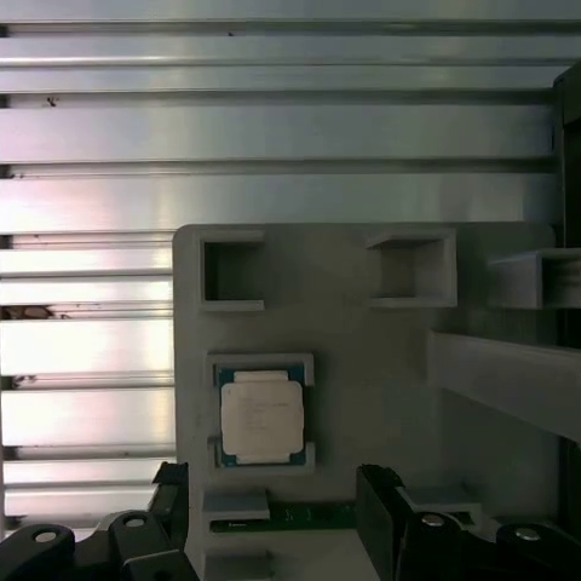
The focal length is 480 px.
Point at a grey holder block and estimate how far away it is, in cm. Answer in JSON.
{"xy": [548, 277], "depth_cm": 24.5}
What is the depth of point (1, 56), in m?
0.27
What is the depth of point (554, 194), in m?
0.27
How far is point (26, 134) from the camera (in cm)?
26.7
